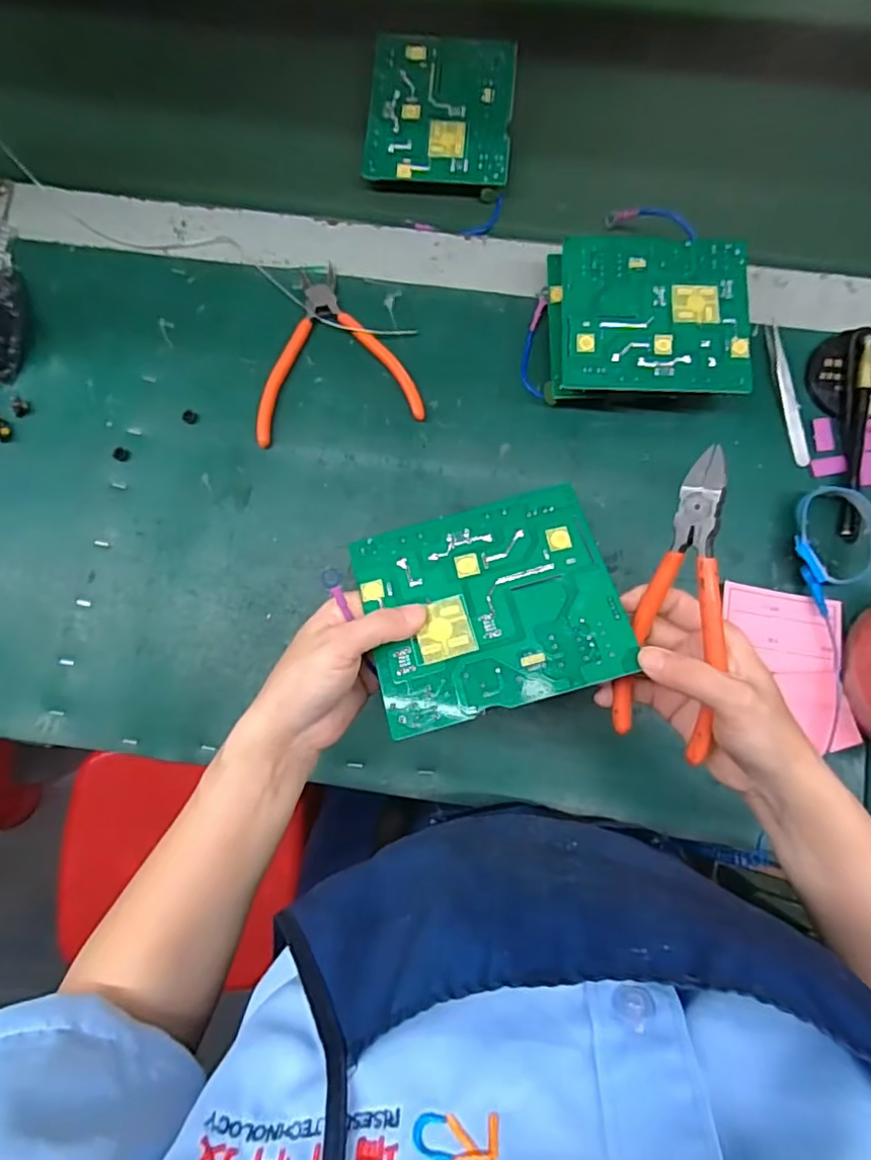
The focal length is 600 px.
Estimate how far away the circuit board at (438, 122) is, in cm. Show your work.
Edges: (366, 116), (512, 116)
Real span ≈ 11.8 cm
Span in the image = 512 - 366 = 146 px
Distance from the camera = focal length × real span / span in the image = 600 × 11.8 / 146 = 48.5 cm
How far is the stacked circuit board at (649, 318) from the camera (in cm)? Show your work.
Edges: (548, 318), (750, 318)
Real span ≈ 15.0 cm
Span in the image = 750 - 548 = 202 px
Distance from the camera = focal length × real span / span in the image = 600 × 15.0 / 202 = 44.6 cm
